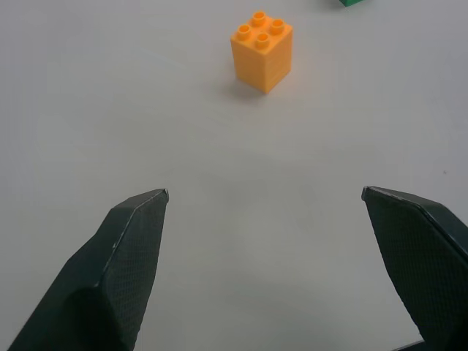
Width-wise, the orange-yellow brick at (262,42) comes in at 1.7 inches.
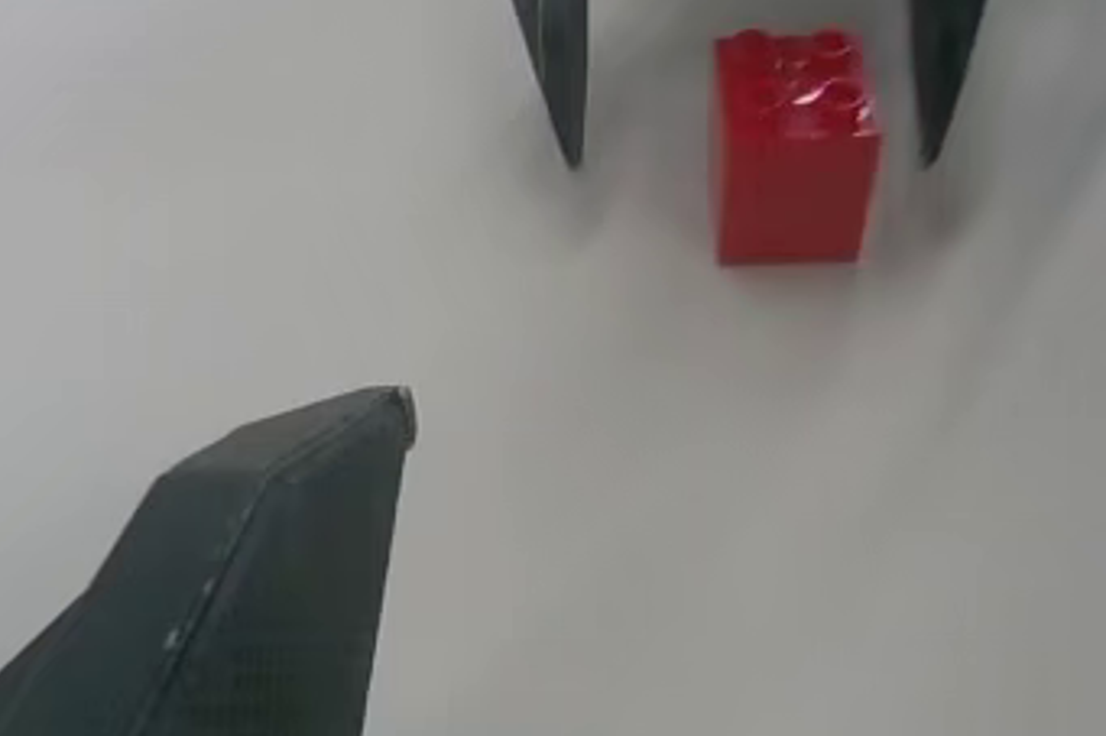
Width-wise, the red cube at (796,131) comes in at 1.2 inches.
